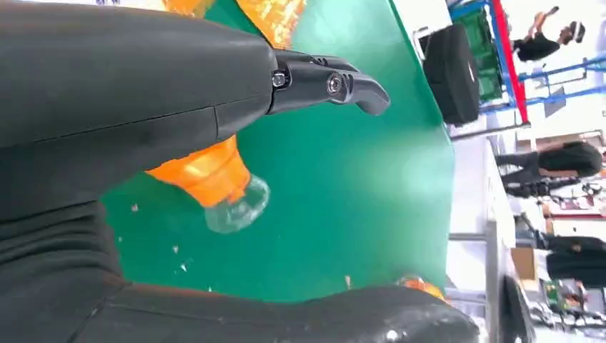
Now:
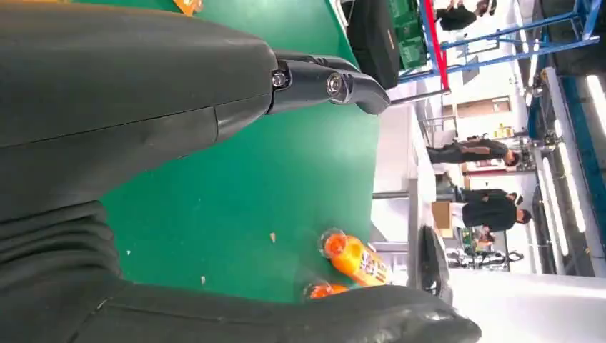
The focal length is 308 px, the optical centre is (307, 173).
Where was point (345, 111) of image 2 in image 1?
[420, 146]
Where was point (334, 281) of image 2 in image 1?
hidden
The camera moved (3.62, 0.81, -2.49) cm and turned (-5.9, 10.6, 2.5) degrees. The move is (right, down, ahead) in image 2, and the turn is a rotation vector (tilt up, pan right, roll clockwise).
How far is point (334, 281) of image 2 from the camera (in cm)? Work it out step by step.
Match in image 1: hidden, so can't triangulate
Depth ~ 73.1 cm
